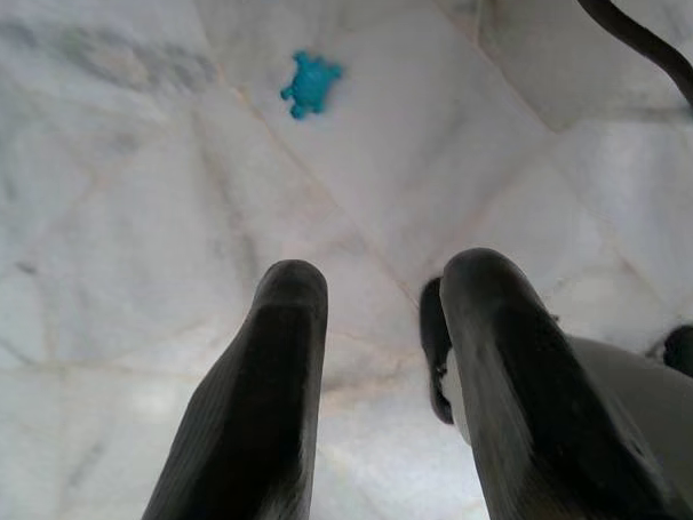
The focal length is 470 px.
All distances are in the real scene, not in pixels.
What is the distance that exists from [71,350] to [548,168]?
75.2 cm

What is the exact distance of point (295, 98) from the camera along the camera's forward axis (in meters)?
0.652

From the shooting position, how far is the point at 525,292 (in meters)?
0.084

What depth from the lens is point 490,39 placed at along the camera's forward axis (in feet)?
2.084

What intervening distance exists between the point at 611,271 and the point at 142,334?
674mm

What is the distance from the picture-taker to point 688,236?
0.604m

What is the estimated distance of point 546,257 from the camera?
627mm

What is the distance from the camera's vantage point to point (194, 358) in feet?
2.277

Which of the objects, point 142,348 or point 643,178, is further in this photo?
point 142,348

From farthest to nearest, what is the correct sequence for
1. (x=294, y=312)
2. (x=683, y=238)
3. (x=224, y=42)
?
(x=224, y=42) → (x=683, y=238) → (x=294, y=312)

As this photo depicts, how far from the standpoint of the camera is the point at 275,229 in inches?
26.54

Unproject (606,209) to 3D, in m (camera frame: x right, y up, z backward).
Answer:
(0.347, 0.067, -0.617)

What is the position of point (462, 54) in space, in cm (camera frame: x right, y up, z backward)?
(15.9, 28.3, -64.0)

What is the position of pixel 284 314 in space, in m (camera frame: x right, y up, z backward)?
(-0.010, -0.009, -0.073)

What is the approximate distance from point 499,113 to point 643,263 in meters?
0.277

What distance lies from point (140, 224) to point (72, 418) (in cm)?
32.1

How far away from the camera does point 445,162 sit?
0.642m

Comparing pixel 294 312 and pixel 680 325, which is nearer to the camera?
pixel 294 312

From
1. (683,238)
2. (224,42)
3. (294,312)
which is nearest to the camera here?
(294,312)

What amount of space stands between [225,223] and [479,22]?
0.454 metres

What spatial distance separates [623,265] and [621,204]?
82 mm

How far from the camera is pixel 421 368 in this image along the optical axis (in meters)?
0.646
